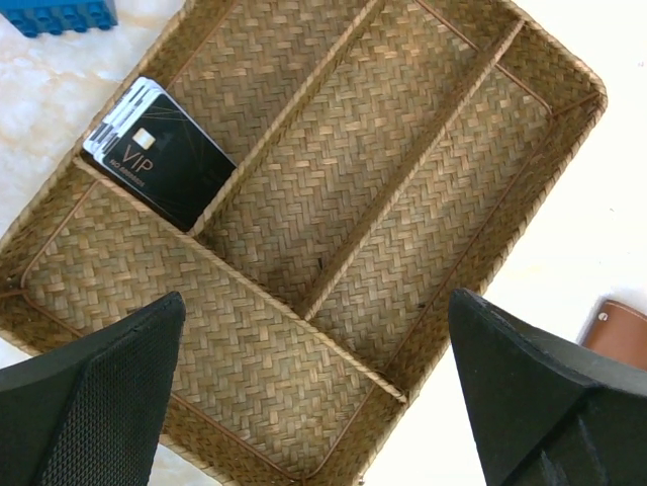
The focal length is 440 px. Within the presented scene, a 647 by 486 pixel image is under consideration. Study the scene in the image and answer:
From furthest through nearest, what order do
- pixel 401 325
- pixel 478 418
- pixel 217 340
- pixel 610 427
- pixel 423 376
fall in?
1. pixel 401 325
2. pixel 217 340
3. pixel 423 376
4. pixel 478 418
5. pixel 610 427

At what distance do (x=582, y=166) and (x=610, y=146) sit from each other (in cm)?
3.2

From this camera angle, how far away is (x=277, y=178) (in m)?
0.319

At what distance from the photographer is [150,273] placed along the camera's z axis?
1.000 ft

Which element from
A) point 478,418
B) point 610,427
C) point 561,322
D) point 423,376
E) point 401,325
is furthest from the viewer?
point 561,322

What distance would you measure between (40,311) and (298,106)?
0.726 feet

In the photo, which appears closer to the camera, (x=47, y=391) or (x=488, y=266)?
(x=47, y=391)

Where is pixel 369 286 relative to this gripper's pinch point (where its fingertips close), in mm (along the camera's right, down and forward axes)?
(36, 13, 180)

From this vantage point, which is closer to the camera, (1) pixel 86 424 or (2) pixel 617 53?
(1) pixel 86 424

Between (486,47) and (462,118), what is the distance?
55 millimetres

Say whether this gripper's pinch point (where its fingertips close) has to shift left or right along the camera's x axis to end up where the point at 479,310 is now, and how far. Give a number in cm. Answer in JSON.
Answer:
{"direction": "right", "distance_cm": 4.6}

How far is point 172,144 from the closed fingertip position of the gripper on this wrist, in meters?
0.169

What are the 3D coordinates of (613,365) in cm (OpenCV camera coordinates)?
(5.7, 2.4, 8.6)

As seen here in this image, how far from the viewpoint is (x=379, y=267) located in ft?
1.085

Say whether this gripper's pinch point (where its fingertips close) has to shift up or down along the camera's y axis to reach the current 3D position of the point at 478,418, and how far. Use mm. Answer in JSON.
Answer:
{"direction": "down", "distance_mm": 29}

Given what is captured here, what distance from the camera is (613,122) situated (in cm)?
36.5

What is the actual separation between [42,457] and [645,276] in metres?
0.435

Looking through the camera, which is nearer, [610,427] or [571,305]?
[610,427]

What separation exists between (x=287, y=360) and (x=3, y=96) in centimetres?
26.9

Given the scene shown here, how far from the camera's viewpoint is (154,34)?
30.8 cm

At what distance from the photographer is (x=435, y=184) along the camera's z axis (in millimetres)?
338

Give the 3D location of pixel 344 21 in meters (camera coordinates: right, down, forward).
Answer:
(0.015, -0.166, 0.327)

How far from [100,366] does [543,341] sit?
97 mm

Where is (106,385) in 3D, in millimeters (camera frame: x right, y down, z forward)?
(-47, 31, 93)

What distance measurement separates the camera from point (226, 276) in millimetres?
313

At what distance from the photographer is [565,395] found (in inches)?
3.10

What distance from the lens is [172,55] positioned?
278mm
